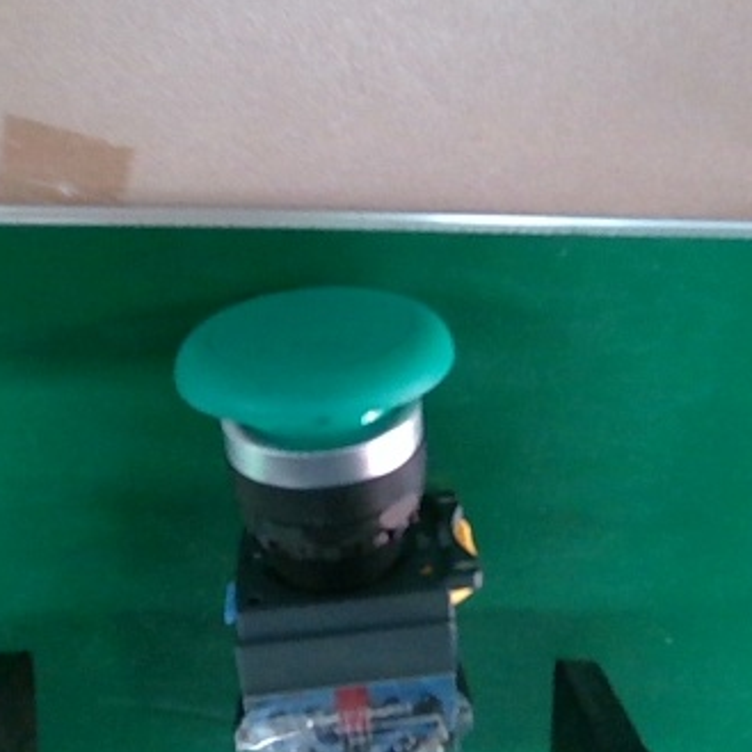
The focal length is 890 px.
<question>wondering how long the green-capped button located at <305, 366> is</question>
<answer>4.0 centimetres</answer>
